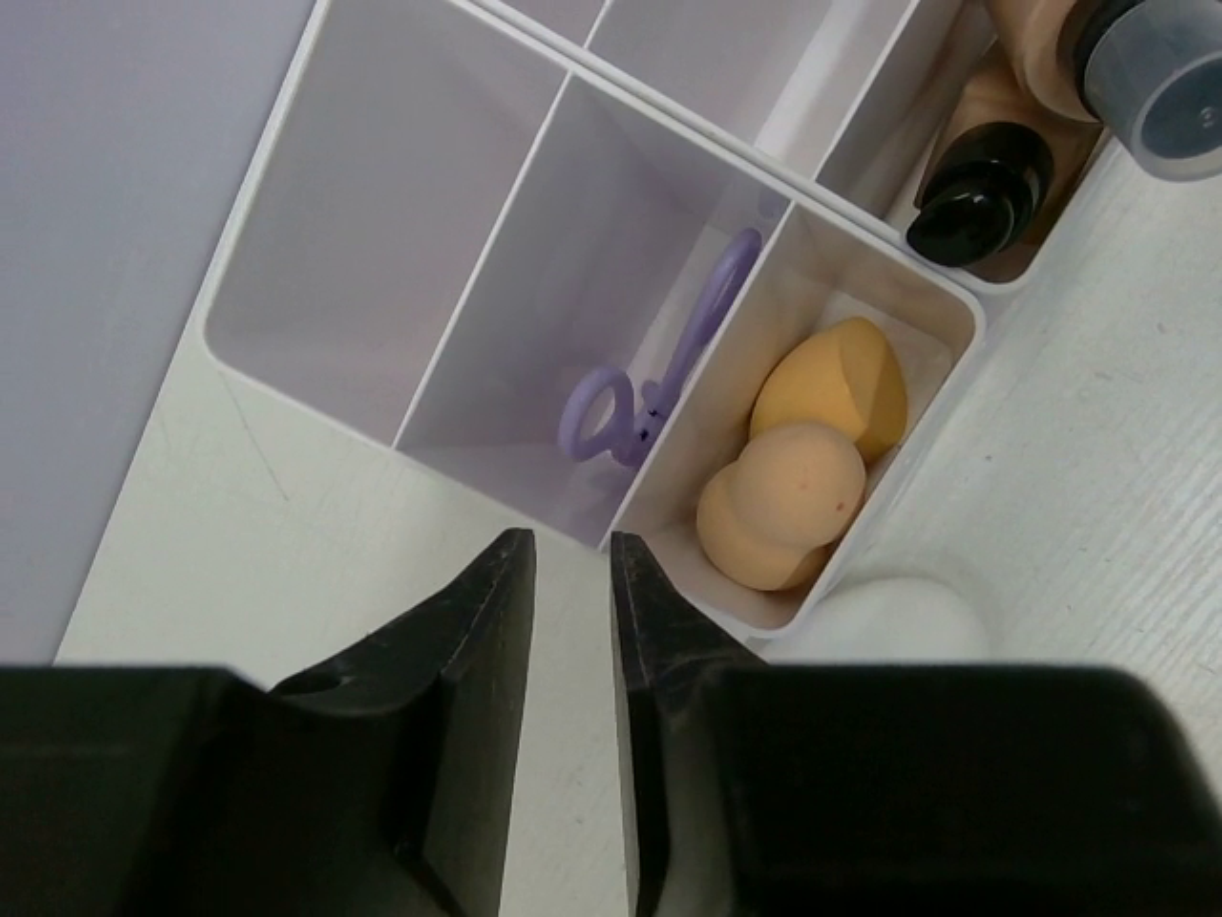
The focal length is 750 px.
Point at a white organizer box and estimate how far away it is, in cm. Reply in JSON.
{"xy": [379, 281], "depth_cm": 20.1}
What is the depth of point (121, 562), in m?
0.385
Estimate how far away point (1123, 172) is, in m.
0.213
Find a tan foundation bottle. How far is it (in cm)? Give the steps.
Pixel: (1007, 161)
Endpoints: (939, 140), (1063, 205)
Size in pixels = sqrt((1063 - 939)^2 + (205 - 140)^2) = 140 px
Real size ≈ 3.0 cm
Distance from the camera = focal length * real size / size in pixels = 750 * 3.0 / 140 = 16.1 cm
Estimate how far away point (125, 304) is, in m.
0.339
